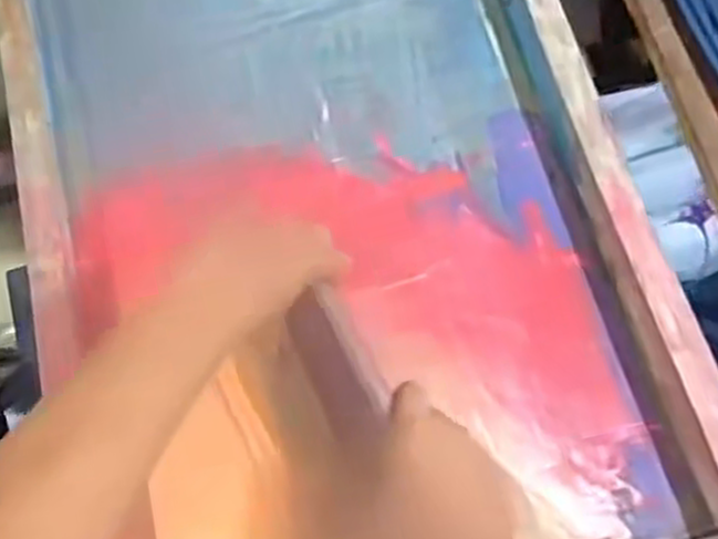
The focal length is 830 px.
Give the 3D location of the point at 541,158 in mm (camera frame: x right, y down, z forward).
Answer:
(143, -89, 680)

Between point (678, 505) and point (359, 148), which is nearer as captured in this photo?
point (678, 505)

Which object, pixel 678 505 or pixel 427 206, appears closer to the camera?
pixel 678 505

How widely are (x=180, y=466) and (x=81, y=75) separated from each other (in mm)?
339

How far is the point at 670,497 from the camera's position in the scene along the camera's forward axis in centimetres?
59.7

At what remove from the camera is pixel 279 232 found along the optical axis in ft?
1.606

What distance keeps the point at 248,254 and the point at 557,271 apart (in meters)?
0.268

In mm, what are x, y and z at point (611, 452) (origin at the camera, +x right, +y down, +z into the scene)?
(172, 126, 607)

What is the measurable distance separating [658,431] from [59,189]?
464mm

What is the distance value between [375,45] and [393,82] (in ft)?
0.120

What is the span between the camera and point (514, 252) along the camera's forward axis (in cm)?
63.9

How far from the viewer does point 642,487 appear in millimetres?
600

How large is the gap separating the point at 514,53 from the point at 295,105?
19.0 centimetres

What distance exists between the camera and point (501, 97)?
27.49 inches

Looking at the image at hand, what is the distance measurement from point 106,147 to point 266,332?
0.746ft

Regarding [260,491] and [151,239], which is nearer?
[260,491]

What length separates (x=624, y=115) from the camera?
1.311m

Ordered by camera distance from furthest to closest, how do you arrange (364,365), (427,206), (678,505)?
(427,206)
(678,505)
(364,365)

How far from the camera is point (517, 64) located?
706 millimetres

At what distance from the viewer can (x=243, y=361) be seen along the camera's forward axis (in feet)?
1.868

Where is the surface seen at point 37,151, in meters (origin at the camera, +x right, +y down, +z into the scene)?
(-0.246, -0.090, 0.603)

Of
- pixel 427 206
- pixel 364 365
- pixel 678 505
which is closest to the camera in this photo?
pixel 364 365

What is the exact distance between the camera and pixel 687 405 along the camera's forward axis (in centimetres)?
59.2
